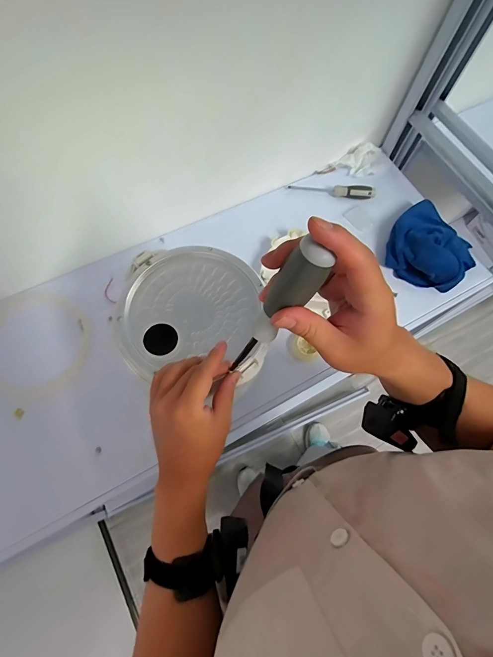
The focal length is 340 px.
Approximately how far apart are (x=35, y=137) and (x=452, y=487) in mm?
877

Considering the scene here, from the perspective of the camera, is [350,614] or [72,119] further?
[72,119]

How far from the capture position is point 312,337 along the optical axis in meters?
0.263

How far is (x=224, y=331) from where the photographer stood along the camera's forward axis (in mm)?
429

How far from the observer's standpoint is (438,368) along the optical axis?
33.0 cm

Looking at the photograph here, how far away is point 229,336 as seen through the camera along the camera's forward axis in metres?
0.427

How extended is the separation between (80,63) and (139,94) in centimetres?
11.5

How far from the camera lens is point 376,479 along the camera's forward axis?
1.086ft

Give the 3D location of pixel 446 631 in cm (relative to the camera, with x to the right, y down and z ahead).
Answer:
(10.1, 15.3, 17.2)

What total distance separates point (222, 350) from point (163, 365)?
8.4 cm

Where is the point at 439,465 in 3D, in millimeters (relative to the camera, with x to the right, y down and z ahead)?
(158, 112, 281)

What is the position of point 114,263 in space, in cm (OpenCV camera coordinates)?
(-25.6, -12.7, 66.5)

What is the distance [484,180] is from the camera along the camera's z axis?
0.705 metres

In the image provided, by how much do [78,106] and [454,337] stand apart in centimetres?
204.6

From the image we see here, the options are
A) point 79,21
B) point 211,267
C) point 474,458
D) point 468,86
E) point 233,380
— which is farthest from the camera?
point 468,86

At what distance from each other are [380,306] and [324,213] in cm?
56.1

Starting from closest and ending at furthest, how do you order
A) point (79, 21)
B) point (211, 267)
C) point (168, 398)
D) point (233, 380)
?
point (168, 398)
point (233, 380)
point (211, 267)
point (79, 21)

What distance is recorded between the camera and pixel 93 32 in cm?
65.1

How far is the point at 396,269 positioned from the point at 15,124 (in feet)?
2.644

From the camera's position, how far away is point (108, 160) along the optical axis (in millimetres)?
744

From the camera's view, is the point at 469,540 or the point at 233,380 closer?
the point at 469,540

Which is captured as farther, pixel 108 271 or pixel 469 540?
pixel 108 271

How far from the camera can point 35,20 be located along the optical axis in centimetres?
62.5
